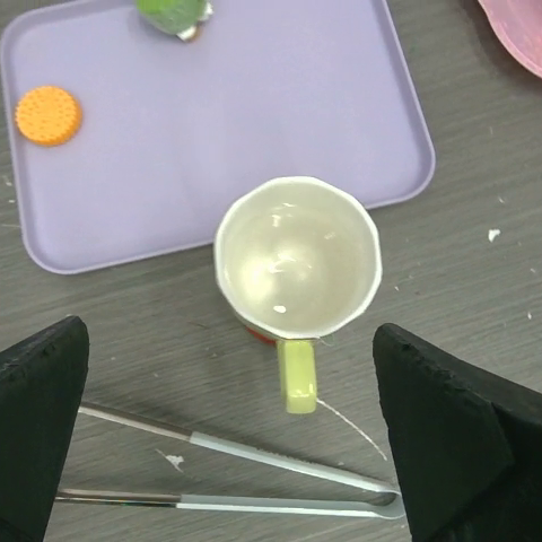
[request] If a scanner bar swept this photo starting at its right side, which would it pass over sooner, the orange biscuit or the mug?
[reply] The mug
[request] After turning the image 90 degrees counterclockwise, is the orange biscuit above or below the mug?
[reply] Below
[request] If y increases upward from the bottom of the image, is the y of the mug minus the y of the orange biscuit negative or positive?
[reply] Negative
